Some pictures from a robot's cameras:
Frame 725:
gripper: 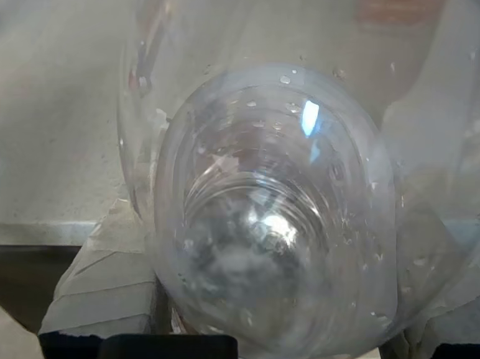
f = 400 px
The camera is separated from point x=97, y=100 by 17.1 inches.
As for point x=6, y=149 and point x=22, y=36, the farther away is point x=22, y=36.
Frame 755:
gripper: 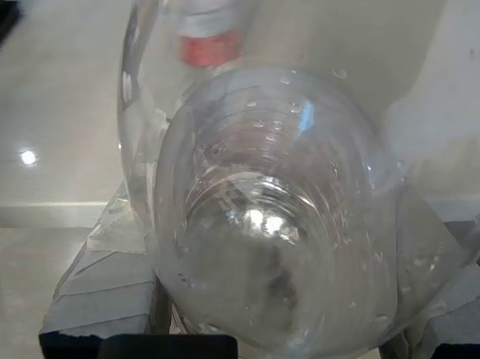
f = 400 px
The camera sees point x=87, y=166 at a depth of 14.9 inches.
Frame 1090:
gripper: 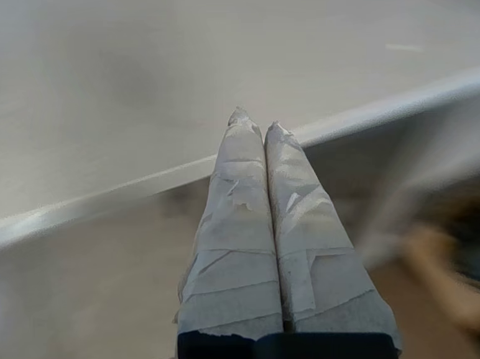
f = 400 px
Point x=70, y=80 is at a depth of 22.4 inches.
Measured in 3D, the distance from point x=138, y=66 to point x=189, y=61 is 3.1 inches.
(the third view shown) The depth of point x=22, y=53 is 23.3 inches.
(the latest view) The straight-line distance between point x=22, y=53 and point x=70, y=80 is 4.0 inches.
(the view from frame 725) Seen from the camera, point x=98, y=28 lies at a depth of 21.0 inches.
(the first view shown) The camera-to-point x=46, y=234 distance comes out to 13.3 inches.
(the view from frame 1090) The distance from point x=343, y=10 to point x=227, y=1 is 8.8 inches.
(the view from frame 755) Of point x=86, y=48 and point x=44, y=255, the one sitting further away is point x=44, y=255.
